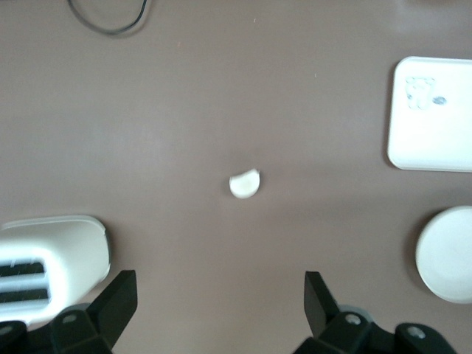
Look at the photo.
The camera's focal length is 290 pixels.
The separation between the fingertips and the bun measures 15.9 inches.
